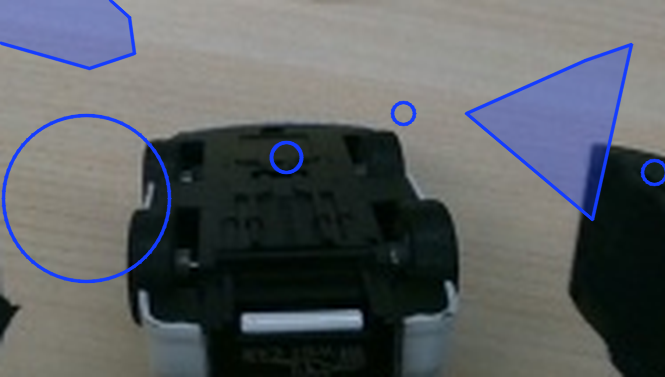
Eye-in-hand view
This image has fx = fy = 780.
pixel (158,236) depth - 8 cm
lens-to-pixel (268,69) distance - 16 cm
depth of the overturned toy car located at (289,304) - 8 cm
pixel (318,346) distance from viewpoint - 9 cm
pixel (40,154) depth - 15 cm
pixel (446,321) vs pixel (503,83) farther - pixel (503,83)
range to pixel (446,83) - 17 cm
